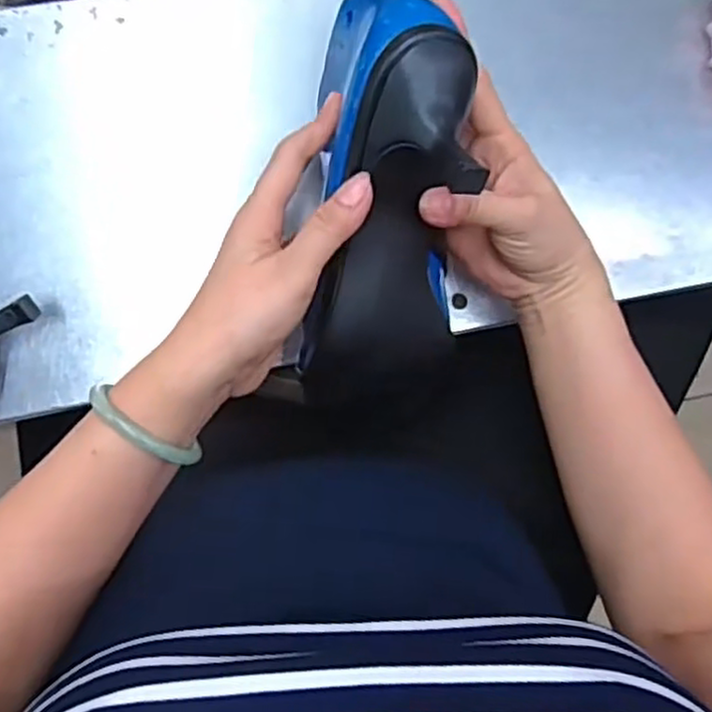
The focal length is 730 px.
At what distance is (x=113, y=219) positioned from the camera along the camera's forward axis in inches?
17.79

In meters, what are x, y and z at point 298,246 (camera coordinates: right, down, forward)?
(-0.027, -0.051, 0.339)

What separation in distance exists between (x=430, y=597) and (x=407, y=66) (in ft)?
0.844

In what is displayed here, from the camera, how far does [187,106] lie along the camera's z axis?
0.455 m

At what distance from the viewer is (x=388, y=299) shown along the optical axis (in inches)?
15.50

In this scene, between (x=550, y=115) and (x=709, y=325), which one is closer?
(x=550, y=115)

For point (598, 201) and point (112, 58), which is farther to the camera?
point (598, 201)

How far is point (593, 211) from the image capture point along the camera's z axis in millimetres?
491

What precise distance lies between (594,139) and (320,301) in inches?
9.22

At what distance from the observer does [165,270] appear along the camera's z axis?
0.461 m

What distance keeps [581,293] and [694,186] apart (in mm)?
158

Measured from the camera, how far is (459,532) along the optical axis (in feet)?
1.292

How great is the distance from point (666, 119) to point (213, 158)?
302mm

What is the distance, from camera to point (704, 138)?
0.506 meters

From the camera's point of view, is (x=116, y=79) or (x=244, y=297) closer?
(x=244, y=297)

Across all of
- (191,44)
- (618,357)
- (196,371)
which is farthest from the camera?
(191,44)

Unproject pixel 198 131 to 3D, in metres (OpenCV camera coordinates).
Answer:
(-0.099, -0.141, 0.458)

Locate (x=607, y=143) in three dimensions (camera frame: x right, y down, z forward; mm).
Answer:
(166, -141, 485)

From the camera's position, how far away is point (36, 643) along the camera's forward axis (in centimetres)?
32.6

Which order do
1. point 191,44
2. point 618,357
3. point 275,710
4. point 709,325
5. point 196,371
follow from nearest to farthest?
point 275,710, point 196,371, point 618,357, point 191,44, point 709,325

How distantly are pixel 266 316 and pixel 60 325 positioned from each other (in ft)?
0.604

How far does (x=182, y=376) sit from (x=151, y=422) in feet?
0.084

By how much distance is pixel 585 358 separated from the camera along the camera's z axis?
411 millimetres
